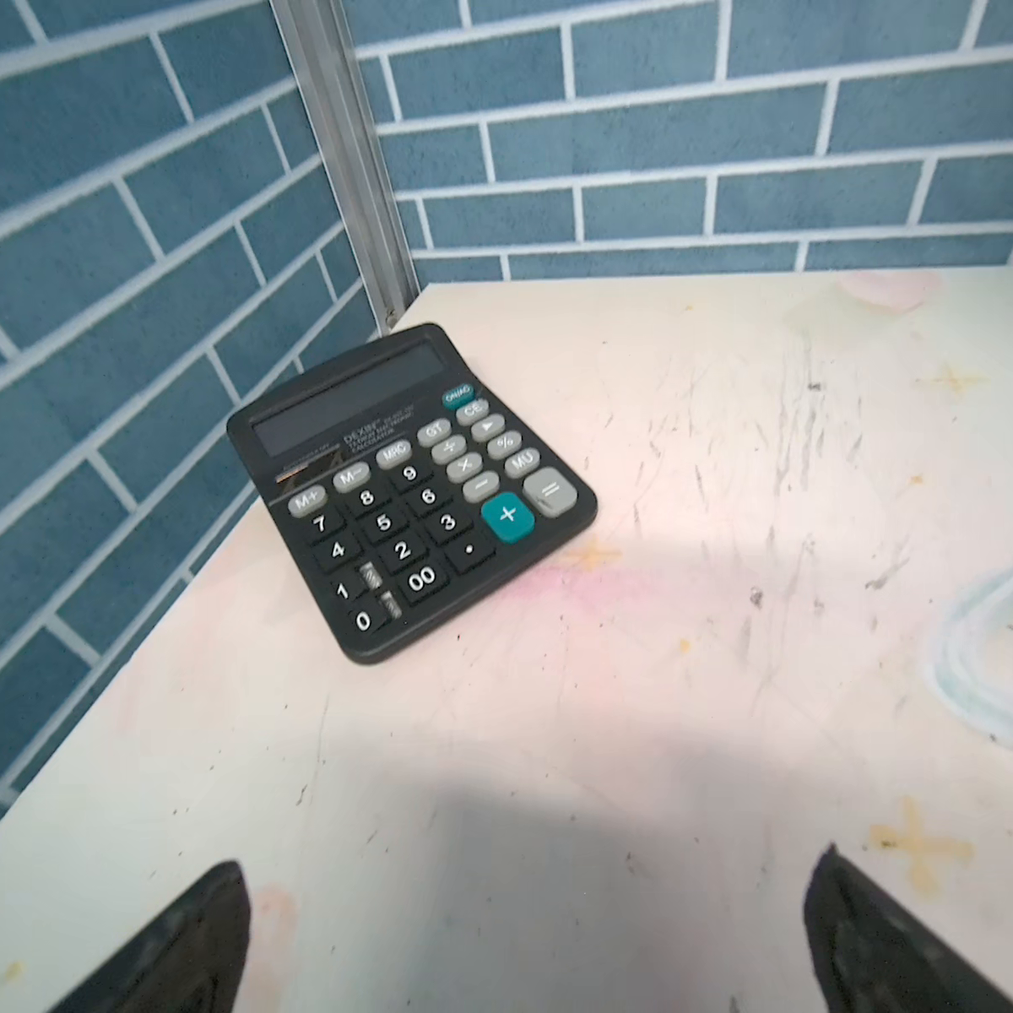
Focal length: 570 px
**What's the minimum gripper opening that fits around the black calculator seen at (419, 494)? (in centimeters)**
11.6 cm.

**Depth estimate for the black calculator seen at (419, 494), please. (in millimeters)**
249 mm.

